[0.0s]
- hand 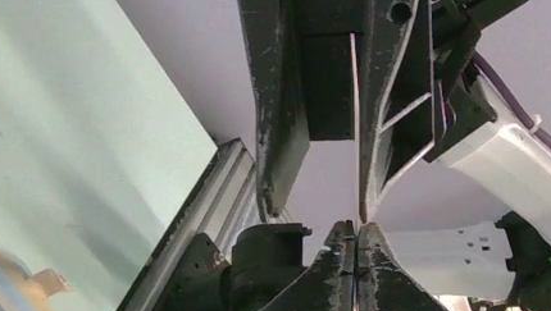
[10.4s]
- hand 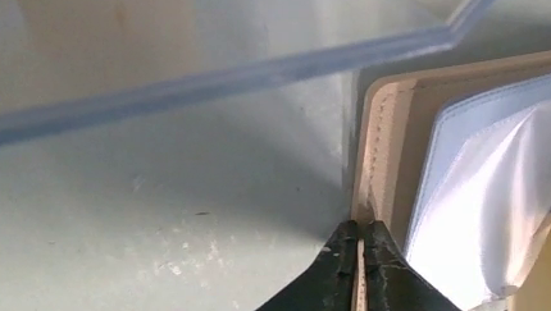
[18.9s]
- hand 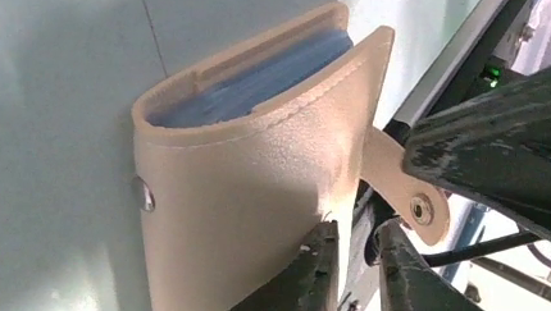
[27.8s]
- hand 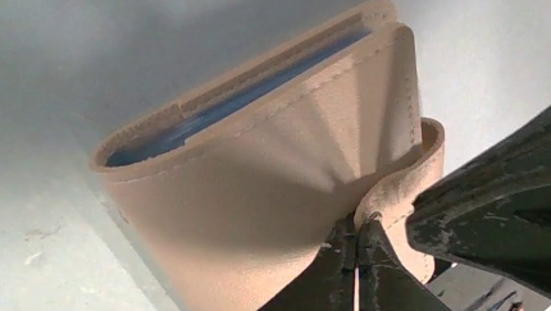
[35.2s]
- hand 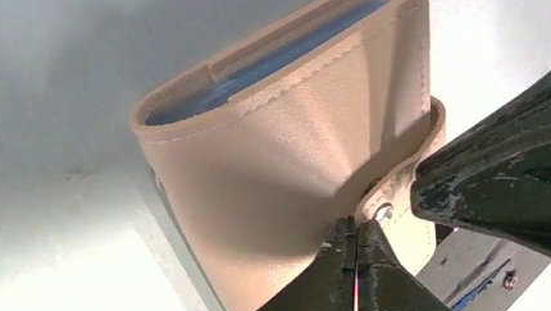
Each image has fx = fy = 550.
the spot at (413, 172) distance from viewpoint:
6 inches.
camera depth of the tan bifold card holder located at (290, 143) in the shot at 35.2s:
5 inches.
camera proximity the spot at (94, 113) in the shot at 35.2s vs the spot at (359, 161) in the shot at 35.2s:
The spot at (94, 113) in the shot at 35.2s.
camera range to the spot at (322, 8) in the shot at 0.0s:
9 inches.
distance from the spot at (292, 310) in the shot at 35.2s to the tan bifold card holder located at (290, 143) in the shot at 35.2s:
2 inches.
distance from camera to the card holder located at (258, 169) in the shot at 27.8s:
5 inches.
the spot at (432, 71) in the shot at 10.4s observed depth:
5 inches.
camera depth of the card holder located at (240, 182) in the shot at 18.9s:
4 inches.
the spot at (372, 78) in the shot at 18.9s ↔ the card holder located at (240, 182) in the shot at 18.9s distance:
2 inches.
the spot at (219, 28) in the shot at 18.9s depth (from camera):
4 inches.
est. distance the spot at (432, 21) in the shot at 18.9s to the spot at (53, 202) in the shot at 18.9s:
7 inches.
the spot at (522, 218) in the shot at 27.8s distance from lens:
5 inches.
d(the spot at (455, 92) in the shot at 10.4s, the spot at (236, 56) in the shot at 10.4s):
2 inches.
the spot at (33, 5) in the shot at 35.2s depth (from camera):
4 inches.
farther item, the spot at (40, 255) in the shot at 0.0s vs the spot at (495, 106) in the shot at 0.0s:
The spot at (40, 255) in the shot at 0.0s.
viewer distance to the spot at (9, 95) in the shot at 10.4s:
4 inches.
